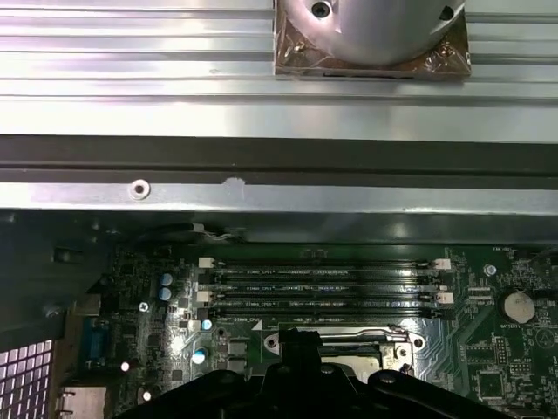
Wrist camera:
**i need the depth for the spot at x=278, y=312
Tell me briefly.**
Estimated at 22.6 cm.

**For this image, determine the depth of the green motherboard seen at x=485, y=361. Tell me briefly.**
The green motherboard seen at x=485, y=361 sits about 22.3 cm away.

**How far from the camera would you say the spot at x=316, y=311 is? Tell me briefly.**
It's 22.6 cm away.

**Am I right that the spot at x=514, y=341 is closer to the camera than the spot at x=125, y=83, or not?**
yes

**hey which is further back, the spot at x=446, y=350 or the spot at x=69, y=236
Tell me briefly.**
The spot at x=446, y=350 lies farther out.

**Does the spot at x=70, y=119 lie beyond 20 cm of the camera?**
yes

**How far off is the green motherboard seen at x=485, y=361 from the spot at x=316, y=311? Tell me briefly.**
The distance is about 11.5 cm.

